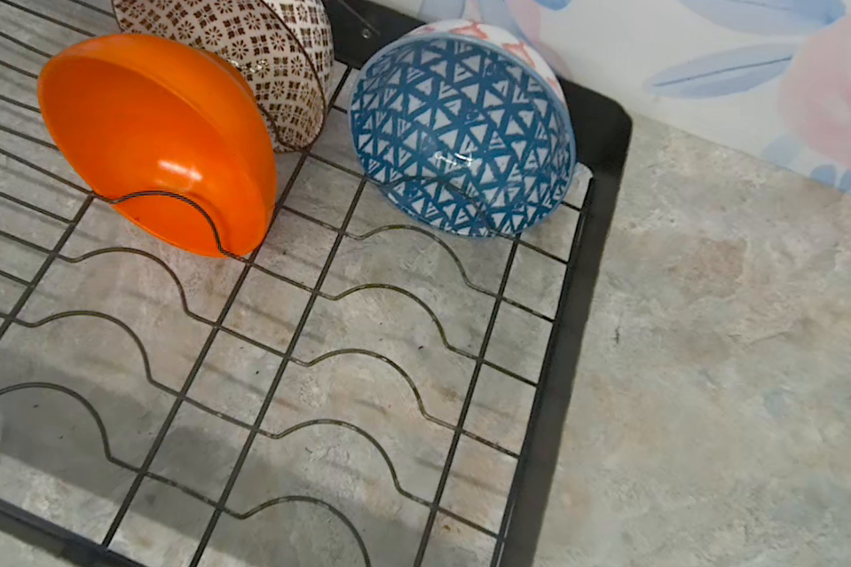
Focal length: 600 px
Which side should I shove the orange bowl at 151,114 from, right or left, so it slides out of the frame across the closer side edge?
Right.
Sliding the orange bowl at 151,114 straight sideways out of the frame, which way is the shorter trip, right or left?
Left.
